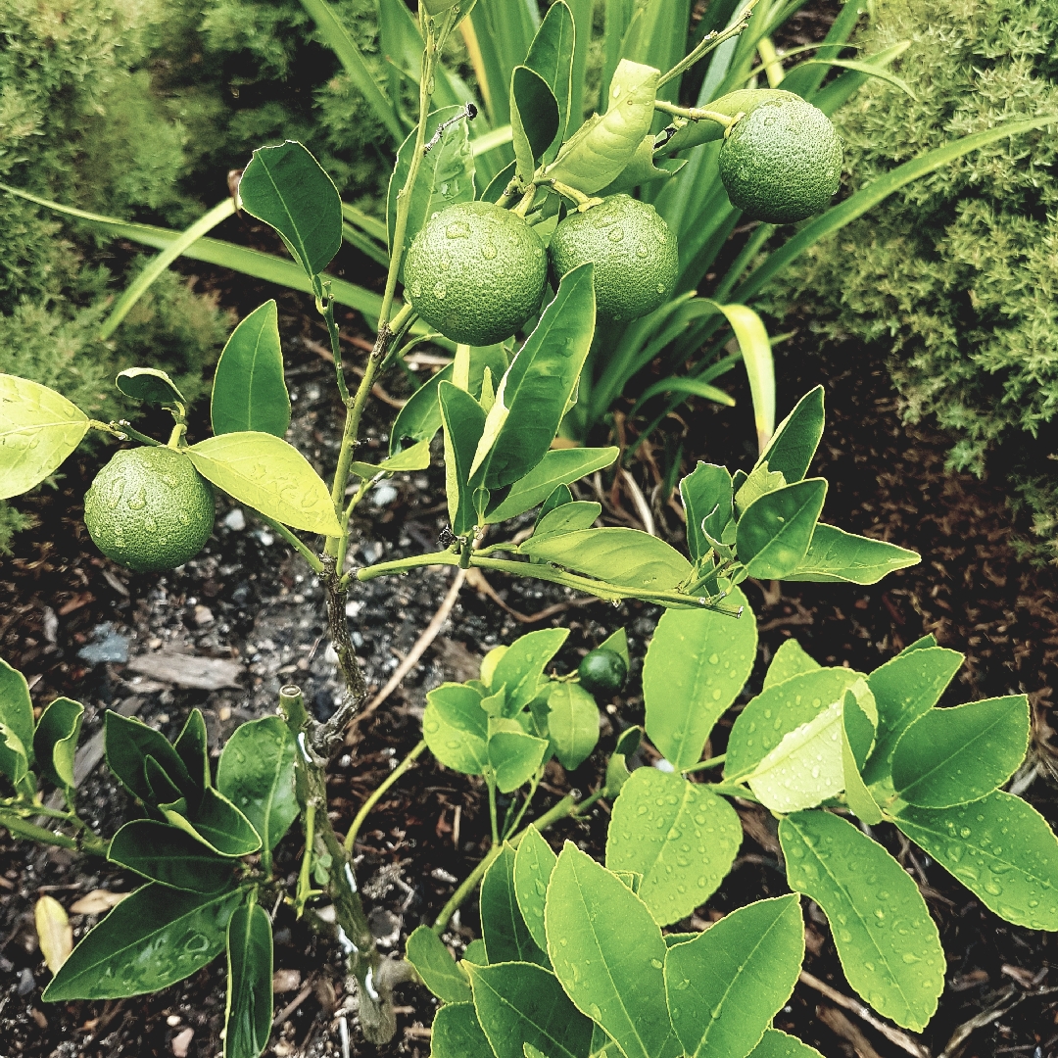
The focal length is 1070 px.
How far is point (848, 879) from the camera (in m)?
0.40
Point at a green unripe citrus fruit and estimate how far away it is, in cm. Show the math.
Location: (476, 273)
Opposite edges: (409, 299), (543, 246)
Apparent size = √((543 − 409)² + (299 − 246)²) = 144 px
Real size ≈ 4.2 cm
Distance from the camera = focal length × real size ÷ apparent size = 1070 × 4.2 ÷ 144 = 31.2 cm
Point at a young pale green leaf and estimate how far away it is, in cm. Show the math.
Location: (868, 915)
Opposite edges: (802, 811), (931, 1017)
Apparent size = √((931 − 802)² + (1017 − 811)²) = 243 px
Real size ≈ 8.9 cm
Distance from the camera = focal length × real size ÷ apparent size = 1070 × 8.9 ÷ 243 = 39.2 cm
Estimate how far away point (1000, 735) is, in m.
0.39
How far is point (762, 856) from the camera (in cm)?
60.4
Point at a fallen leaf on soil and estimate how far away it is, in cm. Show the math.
Location: (53, 933)
Opposite edges: (47, 896), (57, 973)
Apparent size = √((57 − 47)² + (973 − 896)²) = 78 px
Real size ≈ 3.7 cm
Distance from the camera = focal length × real size ÷ apparent size = 1070 × 3.7 ÷ 78 = 50.8 cm
